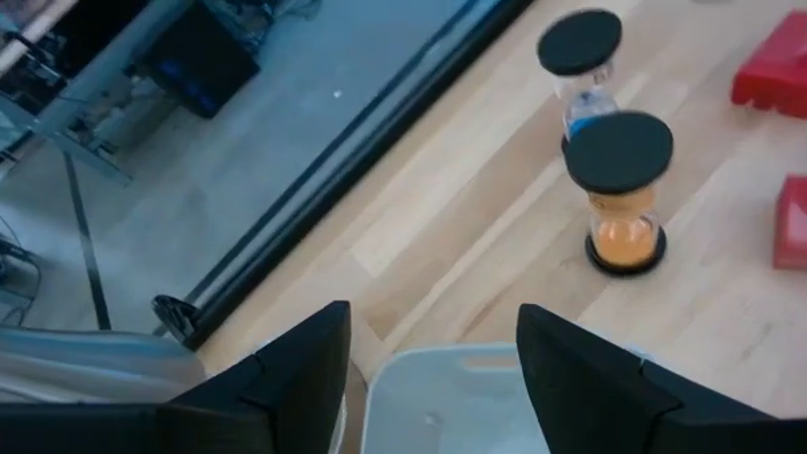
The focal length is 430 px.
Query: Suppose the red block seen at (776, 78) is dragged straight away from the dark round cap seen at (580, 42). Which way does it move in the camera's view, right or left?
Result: right
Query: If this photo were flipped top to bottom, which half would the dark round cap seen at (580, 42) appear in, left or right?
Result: right
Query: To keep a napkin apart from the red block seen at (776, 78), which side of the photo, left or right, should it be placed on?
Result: left
